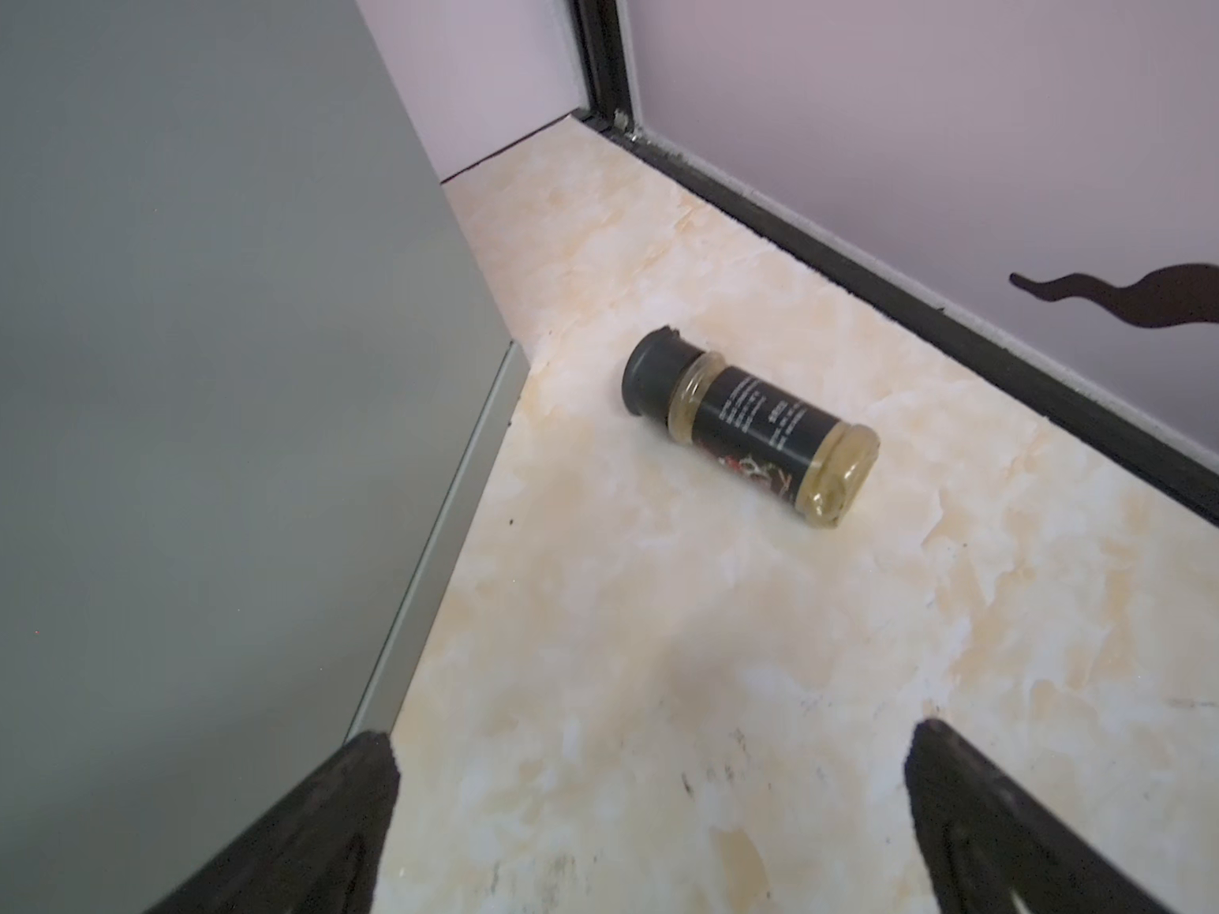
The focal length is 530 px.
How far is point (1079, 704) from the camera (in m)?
0.172
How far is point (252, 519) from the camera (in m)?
0.144
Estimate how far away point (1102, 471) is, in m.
0.212
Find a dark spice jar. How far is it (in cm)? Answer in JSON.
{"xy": [750, 435], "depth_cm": 20.7}
